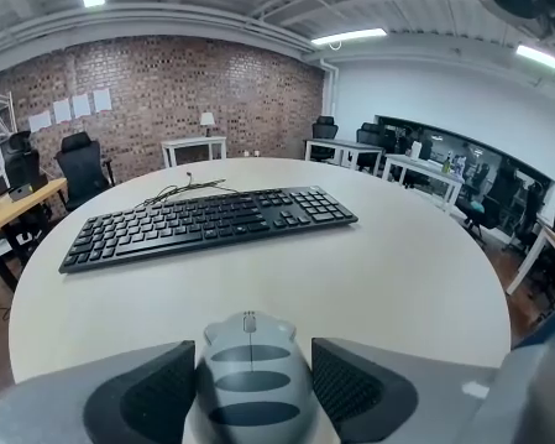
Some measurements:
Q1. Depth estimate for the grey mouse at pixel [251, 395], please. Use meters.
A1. 0.057

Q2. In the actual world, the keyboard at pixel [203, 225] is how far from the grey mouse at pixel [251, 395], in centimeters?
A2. 20.9

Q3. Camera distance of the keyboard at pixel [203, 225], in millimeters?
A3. 234

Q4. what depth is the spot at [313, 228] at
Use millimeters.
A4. 271

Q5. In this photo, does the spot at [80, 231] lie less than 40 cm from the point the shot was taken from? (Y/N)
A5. Y

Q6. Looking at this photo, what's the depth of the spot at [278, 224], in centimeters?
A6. 25.2

